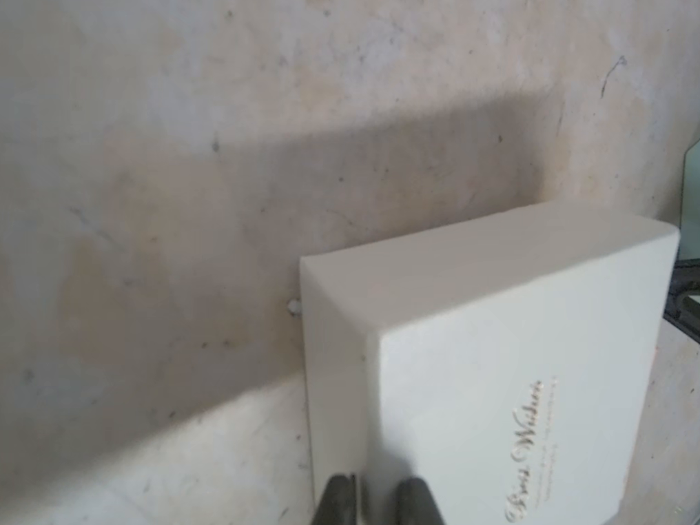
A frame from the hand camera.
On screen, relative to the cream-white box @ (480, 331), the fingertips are lower.
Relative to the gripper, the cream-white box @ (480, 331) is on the right.
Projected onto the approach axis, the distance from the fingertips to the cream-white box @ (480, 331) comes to 0.8 cm.
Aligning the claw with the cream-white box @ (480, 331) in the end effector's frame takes 2.3 cm right and 3.2 cm up.
